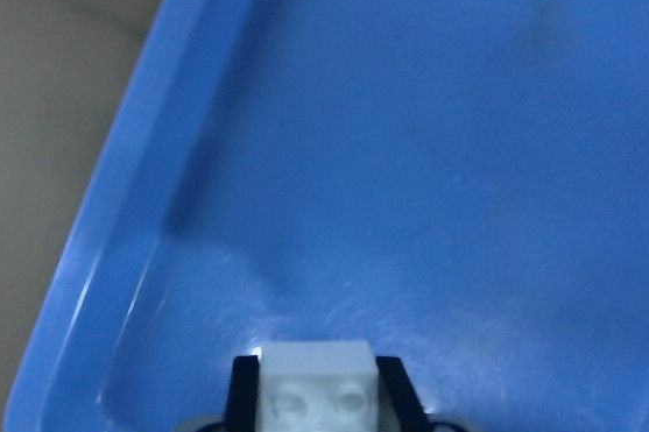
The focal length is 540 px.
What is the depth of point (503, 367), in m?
0.204
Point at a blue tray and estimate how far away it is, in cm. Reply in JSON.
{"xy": [379, 139], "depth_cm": 20.3}
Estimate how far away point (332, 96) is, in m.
0.202
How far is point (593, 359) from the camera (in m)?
0.203
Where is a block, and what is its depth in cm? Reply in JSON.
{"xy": [317, 409], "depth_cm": 12.5}
